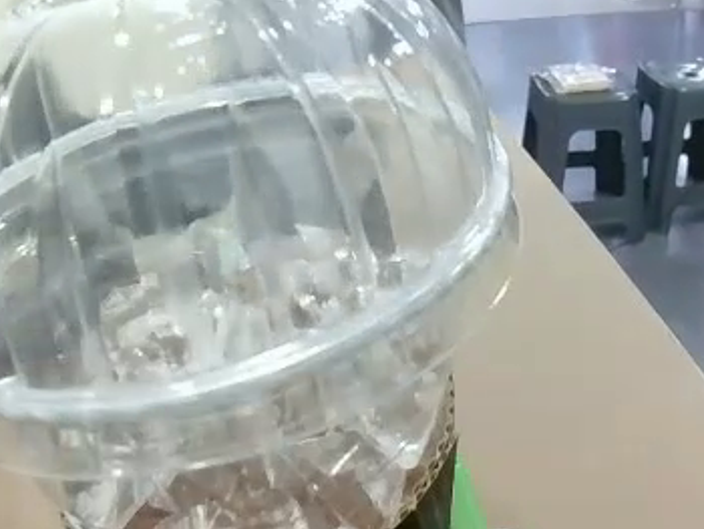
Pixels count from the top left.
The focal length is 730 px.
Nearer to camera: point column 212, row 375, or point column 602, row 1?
point column 212, row 375
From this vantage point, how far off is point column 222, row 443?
roughly 0.075 metres
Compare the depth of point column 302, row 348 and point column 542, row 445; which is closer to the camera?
point column 302, row 348
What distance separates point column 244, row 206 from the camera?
roughly 0.080 metres
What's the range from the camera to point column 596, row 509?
roughly 0.222 metres
